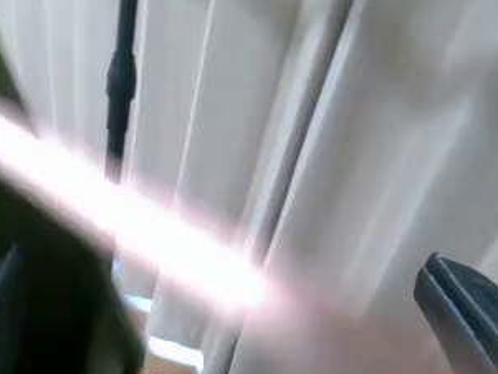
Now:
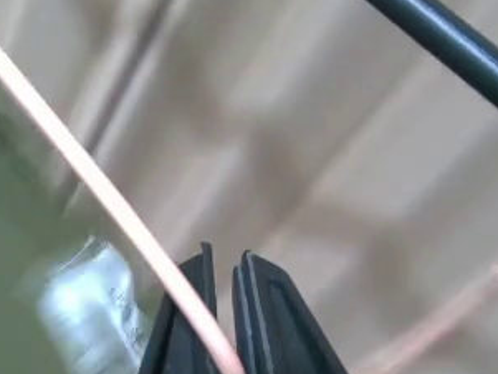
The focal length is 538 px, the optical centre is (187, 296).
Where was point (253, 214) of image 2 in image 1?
[491, 178]
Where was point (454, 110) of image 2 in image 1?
out of view
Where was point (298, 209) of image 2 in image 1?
out of view
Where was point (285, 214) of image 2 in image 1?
out of view
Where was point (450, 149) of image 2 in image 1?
out of view
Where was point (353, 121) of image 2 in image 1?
out of view
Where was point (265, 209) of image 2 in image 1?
out of view
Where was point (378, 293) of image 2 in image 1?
out of view
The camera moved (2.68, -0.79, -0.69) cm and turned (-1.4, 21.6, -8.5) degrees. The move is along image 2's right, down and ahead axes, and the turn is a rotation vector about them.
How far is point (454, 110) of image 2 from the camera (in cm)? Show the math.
Same point in image 1: out of view, so can't triangulate
Depth by eye: about 47.2 cm
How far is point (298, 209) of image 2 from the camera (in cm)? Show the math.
Same point in image 1: out of view, so can't triangulate
Depth by eye: about 59.4 cm
